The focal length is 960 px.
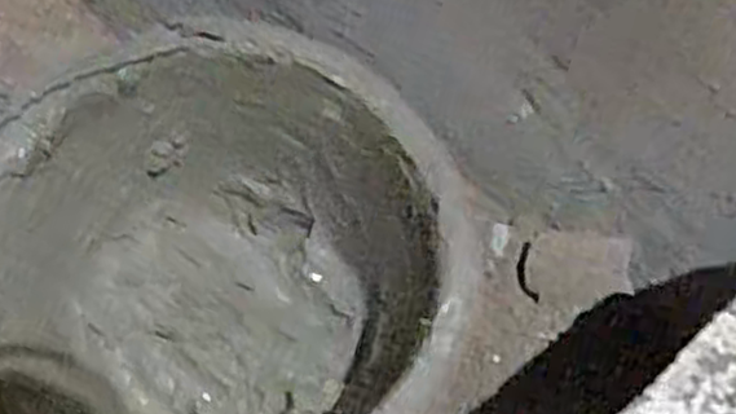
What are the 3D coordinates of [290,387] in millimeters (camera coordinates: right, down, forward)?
(-44, 102, 539)

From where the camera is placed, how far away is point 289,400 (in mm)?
534

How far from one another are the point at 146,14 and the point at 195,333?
0.53m

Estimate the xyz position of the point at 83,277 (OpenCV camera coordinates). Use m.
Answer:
(-0.169, 0.042, 0.558)

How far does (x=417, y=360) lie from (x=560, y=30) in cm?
20.1

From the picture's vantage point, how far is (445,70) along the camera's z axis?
594 millimetres

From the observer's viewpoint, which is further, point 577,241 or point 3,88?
point 3,88

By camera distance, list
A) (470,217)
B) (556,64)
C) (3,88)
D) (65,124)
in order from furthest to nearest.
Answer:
(3,88), (470,217), (556,64), (65,124)

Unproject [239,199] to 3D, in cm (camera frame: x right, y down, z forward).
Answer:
(-8.2, -0.5, 60.6)

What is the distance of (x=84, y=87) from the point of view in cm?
48.7

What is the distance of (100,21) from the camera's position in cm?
103.9

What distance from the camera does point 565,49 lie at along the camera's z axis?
52.8cm

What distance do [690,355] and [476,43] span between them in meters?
0.25

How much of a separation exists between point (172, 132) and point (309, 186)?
3.52 inches

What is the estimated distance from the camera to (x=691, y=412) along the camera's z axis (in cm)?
37.1

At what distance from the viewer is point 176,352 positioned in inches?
22.26

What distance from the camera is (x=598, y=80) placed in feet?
1.73

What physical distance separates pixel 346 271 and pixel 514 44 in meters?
0.17

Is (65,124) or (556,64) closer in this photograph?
(65,124)

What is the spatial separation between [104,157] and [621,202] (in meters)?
0.29

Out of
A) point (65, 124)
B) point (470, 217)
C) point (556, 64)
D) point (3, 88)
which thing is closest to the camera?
point (65, 124)

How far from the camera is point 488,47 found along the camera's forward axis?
563 mm

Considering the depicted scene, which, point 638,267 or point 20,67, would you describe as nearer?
point 638,267
